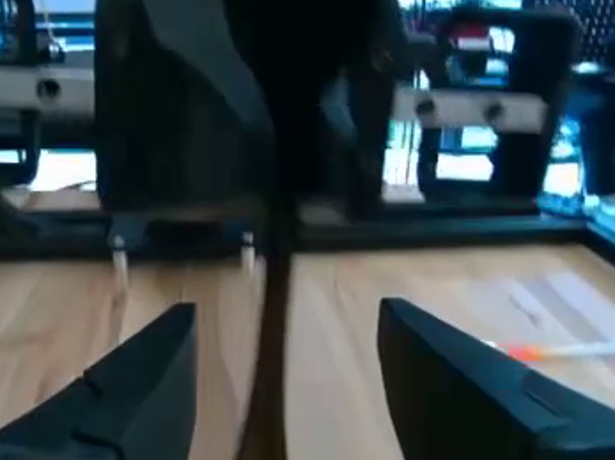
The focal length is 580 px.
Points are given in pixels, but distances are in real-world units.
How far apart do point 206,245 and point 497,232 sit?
0.873 ft

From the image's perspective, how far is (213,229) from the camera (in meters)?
0.49

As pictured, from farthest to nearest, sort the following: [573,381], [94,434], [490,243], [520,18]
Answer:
[490,243]
[573,381]
[520,18]
[94,434]

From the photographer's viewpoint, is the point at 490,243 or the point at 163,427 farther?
the point at 490,243

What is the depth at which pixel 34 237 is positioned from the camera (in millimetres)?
471

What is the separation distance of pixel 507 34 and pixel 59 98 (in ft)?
0.42

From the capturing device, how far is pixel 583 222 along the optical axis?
1.871ft

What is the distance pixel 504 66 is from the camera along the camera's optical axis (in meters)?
0.18

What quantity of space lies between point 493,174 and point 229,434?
20.0cm

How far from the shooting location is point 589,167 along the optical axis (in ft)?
9.84

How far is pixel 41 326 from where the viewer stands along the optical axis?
0.38 metres

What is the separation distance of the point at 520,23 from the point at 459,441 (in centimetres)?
13.3

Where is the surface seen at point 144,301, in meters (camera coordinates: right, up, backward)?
(-0.123, -0.054, -0.423)

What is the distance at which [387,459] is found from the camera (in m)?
0.30

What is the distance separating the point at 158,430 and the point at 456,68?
0.14m

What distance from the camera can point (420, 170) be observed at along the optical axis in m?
0.19

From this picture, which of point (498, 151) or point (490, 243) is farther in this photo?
point (490, 243)

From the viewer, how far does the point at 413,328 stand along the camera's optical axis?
0.303ft

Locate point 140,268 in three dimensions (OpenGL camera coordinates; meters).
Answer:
(-0.141, -0.032, -0.474)

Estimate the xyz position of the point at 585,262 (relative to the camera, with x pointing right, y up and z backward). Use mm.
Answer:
(238, -28, -531)

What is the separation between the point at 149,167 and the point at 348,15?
0.06 meters

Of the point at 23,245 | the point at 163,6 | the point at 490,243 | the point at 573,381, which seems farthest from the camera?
the point at 490,243

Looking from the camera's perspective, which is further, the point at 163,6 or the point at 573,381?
the point at 573,381
